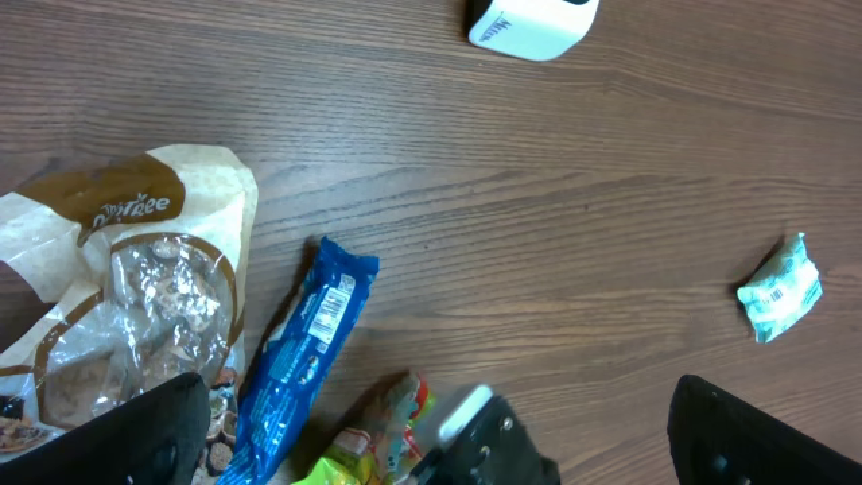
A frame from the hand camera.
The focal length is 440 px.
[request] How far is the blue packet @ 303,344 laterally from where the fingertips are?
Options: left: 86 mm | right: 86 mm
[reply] left: 86 mm
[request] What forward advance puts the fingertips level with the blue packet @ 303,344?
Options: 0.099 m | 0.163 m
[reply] 0.163 m
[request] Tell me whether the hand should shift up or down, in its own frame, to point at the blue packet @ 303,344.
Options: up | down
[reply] down
